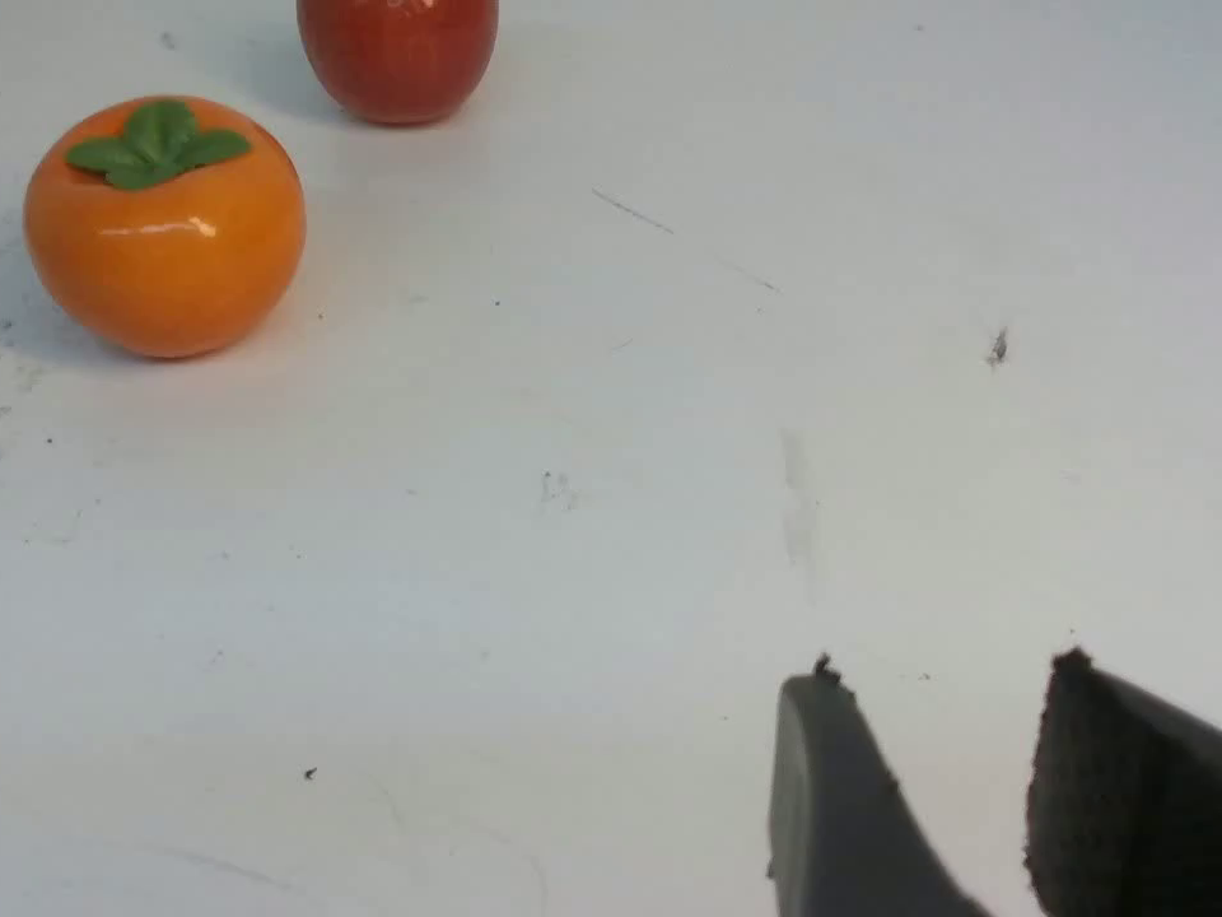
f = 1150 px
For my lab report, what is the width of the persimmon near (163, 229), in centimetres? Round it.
8 cm.
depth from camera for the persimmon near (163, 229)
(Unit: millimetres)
327 mm.
